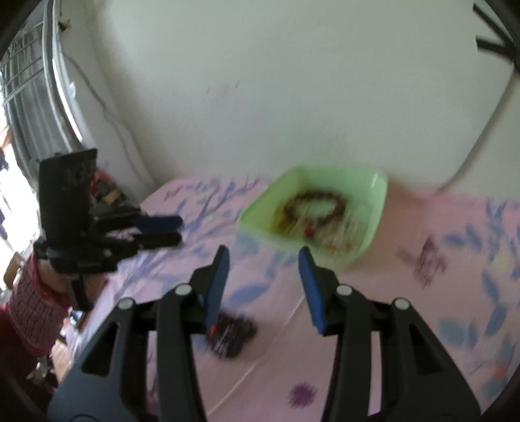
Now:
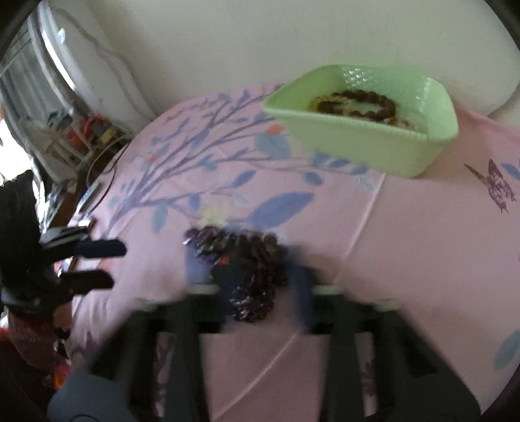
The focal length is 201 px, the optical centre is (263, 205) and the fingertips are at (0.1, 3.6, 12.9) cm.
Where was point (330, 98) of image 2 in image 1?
[293, 202]
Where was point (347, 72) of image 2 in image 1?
[310, 173]
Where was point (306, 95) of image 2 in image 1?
[274, 202]
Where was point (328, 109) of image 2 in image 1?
[289, 216]
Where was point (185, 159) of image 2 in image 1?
[184, 245]
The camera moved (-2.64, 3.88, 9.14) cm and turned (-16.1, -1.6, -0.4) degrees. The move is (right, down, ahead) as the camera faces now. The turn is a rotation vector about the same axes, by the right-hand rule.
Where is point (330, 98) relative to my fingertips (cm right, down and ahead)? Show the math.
In image 1: (293, 202)
Lens distortion: too large to triangulate
Depth by eye ≈ 22.8 cm
Right of the camera ≈ 8.9 cm
Down from the camera ≈ -14.2 cm
Offset = (right, down, depth) - fingertips = (8.9, -14.2, 22.8) - (0.1, 3.6, 12.9) = (8.8, -17.8, 9.9) cm
Between the fingers? no
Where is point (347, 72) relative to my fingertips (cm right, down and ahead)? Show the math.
In image 1: (310, 173)
Lens distortion: too large to triangulate
Depth by eye ≈ 21.9 cm
Right of the camera ≈ 11.8 cm
Down from the camera ≈ -18.7 cm
Offset = (right, down, depth) - fingertips = (11.8, -18.7, 21.9) - (0.1, 3.6, 12.9) = (11.7, -22.3, 9.0) cm
Between the fingers? no
